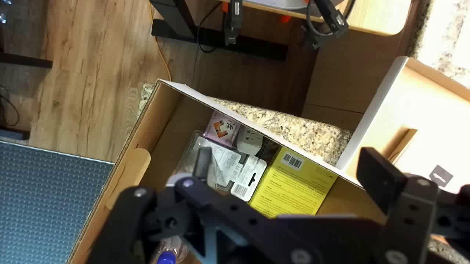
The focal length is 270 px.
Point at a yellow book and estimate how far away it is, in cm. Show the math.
Location: (297, 182)
Edges: (264, 174), (320, 205)
Span in the image = √((320 - 264)² + (205 - 174)²) = 64 px
Real span ≈ 14.3 cm
Distance = focal length · real span / span in the image = 270 · 14.3 / 64 = 60.3 cm
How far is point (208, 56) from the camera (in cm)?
141.8
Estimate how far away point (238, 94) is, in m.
1.457
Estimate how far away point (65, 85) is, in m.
1.398
